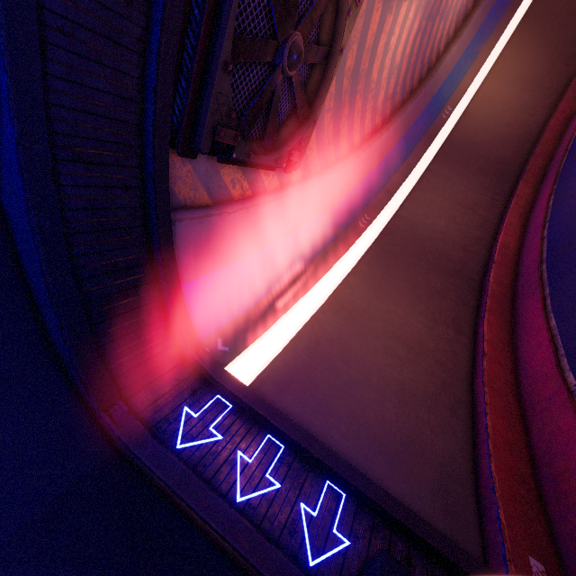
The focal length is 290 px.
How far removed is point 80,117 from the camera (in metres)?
4.48

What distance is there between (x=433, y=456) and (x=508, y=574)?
8.33 feet

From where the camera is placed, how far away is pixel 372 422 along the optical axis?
8109 millimetres

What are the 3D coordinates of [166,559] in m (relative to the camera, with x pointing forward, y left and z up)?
(3.98, 1.67, -3.75)

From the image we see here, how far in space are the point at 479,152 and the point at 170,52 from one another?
26.7m

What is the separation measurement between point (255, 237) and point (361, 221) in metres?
9.30

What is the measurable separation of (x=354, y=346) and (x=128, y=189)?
8.42 meters

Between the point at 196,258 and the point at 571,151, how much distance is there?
86.3 feet

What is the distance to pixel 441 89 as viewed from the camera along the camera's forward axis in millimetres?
24578

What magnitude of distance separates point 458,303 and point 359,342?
721 cm

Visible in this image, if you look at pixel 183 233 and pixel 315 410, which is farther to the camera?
pixel 315 410

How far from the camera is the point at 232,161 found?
25.5 ft

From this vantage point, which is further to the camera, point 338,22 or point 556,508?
point 338,22

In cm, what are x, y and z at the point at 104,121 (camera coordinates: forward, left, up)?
(481, 306, 277)

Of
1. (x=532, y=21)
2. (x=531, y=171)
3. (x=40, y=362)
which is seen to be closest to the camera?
(x=40, y=362)

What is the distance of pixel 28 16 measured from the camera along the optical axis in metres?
3.39

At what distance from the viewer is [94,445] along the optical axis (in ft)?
15.3

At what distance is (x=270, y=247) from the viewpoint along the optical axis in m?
10.9

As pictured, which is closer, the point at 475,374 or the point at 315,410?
the point at 315,410

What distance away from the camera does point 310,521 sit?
5004mm

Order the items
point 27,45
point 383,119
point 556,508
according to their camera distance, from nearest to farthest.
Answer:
point 27,45
point 556,508
point 383,119

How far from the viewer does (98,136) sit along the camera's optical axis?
189 inches

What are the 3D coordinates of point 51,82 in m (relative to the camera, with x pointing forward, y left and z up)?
(4.02, 3.30, 2.87)
